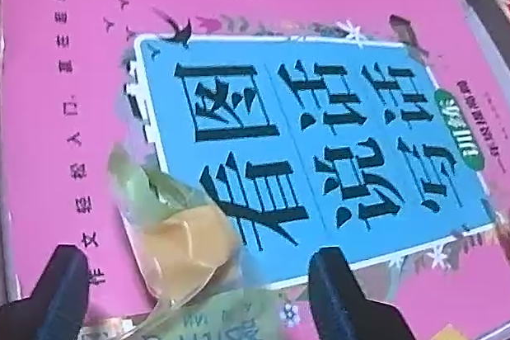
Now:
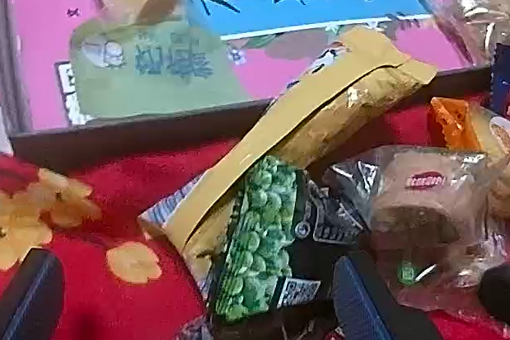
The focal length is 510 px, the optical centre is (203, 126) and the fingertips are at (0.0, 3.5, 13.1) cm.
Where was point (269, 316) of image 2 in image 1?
out of view
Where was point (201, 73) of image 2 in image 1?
out of view
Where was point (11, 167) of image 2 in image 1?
out of view
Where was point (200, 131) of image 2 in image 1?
out of view
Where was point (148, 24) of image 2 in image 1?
[196, 303]
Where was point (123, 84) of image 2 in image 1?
out of view
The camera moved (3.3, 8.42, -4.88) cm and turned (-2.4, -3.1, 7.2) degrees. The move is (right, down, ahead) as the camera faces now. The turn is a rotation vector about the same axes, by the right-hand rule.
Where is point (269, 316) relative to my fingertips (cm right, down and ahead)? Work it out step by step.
In image 1: out of view, so can't triangulate
Estimated depth ≈ 14.1 cm
Right of the camera ≈ 1.9 cm
Down from the camera ≈ 5.5 cm
From the fingertips = (right, down, depth) - fingertips = (1.9, 5.5, 14.1) - (0.0, 3.5, 13.1) = (1.9, 2.0, 1.0) cm
Would closing now pinch that exact spot? no
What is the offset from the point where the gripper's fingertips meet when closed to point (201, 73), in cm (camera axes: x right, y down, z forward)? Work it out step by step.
In image 1: out of view, so can't triangulate
Estimated depth ≈ 20.4 cm
Right of the camera = (x - centre x) * depth / focal length = (201 - 203) * 20.4 / 510 = -0.1 cm
Down from the camera = (y - centre y) * depth / focal length = (73 - 126) * 20.4 / 510 = -2.1 cm
From the fingertips = (right, down, depth) - fingertips = (-0.1, -2.1, 20.4) - (0.0, 3.5, 13.1) = (-0.1, -5.6, 7.3) cm
Would closing now pinch that exact spot? no
